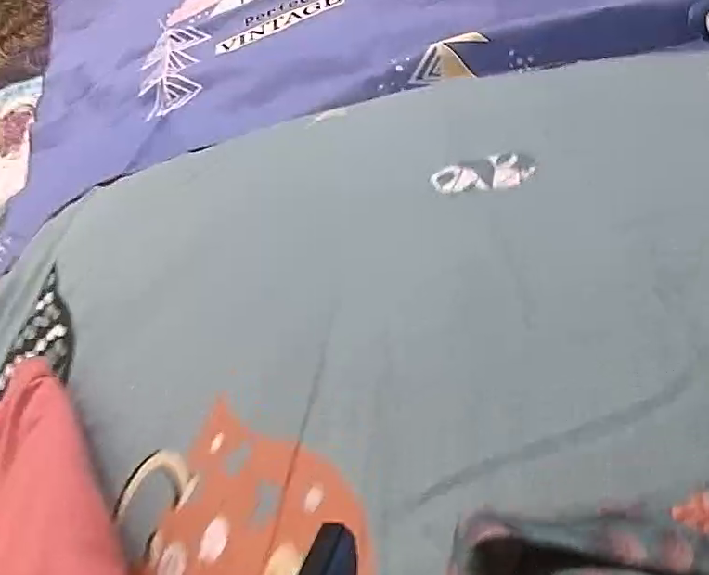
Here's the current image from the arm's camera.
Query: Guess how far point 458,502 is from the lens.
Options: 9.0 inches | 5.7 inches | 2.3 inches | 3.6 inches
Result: 5.7 inches
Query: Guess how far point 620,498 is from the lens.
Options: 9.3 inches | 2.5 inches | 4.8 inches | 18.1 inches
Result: 4.8 inches
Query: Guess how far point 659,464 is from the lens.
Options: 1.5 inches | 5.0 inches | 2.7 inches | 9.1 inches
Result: 5.0 inches
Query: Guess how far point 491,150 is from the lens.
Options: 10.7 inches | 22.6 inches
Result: 10.7 inches
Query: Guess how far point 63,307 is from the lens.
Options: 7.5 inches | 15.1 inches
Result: 15.1 inches
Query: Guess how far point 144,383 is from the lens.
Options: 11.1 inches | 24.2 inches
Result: 11.1 inches
